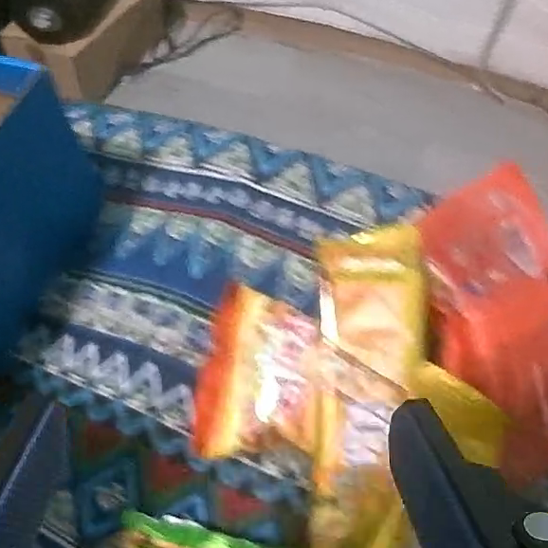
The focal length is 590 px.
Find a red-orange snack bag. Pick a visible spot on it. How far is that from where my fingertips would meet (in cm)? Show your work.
Where the fingertips would meet: pixel (230, 422), depth ≈ 12.9 cm
Red-orange snack bag: pixel (257, 381), depth ≈ 25.2 cm
Forward = object depth - fingertip depth = 25.2 - 12.9 = 12.3 cm
Right of the fingertips ≈ 1.3 cm
Down from the fingertips ≈ 1.6 cm
Total distance = sqrt(forward^2 + right^2 + down^2) = sqrt(12.3^2 + 1.3^2 + 1.6^2) = 12.5 cm
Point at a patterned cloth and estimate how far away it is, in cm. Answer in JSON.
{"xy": [193, 231], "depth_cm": 31.5}
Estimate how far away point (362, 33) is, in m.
0.881
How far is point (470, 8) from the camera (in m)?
0.745
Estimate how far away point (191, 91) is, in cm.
91.6
